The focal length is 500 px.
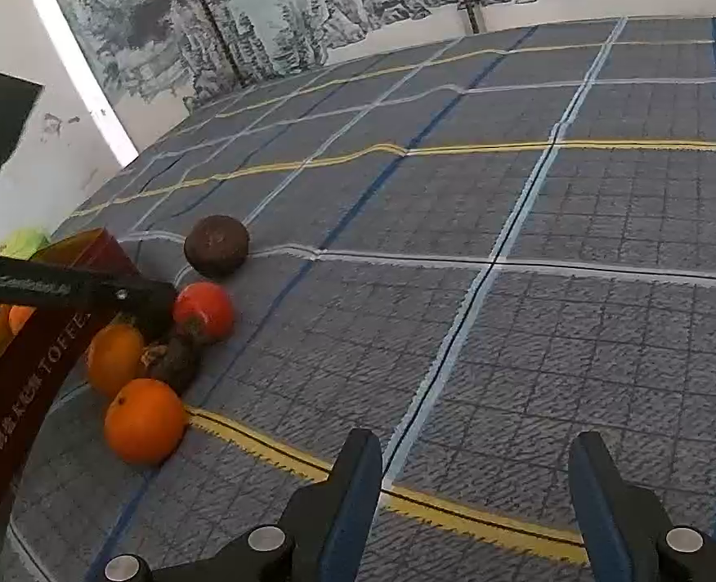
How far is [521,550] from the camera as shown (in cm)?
11.7

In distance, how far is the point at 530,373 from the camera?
0.160 metres

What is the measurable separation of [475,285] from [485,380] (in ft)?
0.169

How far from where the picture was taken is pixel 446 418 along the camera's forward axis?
0.162 m

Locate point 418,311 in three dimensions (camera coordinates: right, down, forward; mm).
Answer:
(25, 8, 208)

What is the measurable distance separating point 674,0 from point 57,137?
1.407 metres

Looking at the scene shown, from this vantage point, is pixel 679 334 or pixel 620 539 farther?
pixel 679 334

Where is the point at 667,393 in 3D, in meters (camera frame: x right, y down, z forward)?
(0.094, 0.032, 0.131)

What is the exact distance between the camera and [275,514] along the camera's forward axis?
0.160m

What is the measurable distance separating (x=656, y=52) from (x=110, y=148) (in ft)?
4.526

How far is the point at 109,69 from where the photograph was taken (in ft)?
3.583

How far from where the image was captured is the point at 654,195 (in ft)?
0.664

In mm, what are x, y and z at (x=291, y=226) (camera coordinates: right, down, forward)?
(-43, -41, 319)

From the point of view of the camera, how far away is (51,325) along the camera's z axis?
0.979ft

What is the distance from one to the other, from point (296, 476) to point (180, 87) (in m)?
1.096

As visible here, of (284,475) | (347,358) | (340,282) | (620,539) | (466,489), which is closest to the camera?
(620,539)

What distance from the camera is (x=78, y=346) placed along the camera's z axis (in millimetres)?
318

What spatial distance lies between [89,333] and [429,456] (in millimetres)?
279

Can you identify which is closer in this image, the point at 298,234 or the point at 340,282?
the point at 340,282

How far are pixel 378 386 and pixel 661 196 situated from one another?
0.508 feet

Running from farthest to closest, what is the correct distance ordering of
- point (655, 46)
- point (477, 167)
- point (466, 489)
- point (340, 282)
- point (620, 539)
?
point (655, 46) → point (477, 167) → point (340, 282) → point (466, 489) → point (620, 539)

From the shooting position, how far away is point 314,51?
0.845 meters

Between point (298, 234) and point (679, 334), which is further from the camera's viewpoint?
point (298, 234)
